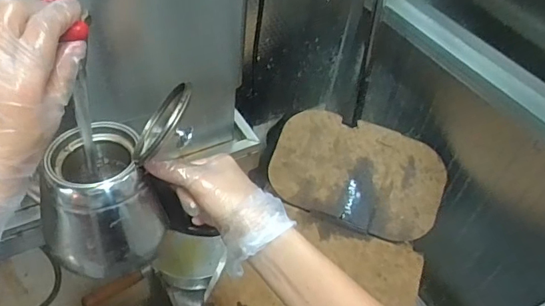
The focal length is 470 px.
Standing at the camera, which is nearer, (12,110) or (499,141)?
(12,110)

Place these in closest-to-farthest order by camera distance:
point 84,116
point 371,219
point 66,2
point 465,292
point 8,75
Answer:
1. point 8,75
2. point 66,2
3. point 84,116
4. point 371,219
5. point 465,292

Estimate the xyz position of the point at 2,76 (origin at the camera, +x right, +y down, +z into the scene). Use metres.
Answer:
(-0.146, -0.041, 0.237)

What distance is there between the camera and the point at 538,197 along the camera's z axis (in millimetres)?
780

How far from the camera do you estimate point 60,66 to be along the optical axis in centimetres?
27.4

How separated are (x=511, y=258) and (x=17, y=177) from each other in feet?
2.799

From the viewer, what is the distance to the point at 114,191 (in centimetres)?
40.2

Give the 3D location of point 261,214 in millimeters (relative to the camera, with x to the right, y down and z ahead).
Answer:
(-11, 51, 387)

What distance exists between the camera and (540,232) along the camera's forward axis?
802 millimetres

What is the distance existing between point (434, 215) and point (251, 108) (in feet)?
1.359

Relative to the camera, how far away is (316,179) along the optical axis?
0.915 m

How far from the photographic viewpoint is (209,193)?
390 millimetres

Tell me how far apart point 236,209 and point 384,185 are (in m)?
0.565

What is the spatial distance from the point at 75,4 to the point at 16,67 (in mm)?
61

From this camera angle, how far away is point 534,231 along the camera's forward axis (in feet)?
2.664

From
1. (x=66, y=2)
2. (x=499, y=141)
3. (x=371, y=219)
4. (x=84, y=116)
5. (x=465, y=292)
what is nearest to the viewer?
(x=66, y=2)

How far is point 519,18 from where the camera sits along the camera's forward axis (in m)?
0.848

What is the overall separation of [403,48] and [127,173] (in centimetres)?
66.6

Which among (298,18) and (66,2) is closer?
(66,2)

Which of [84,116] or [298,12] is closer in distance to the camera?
[84,116]

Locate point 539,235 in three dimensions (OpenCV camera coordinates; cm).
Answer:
(42.3, 13.3, 80.6)

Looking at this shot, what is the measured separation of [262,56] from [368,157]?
0.286 metres

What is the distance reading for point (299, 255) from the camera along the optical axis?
1.257 feet
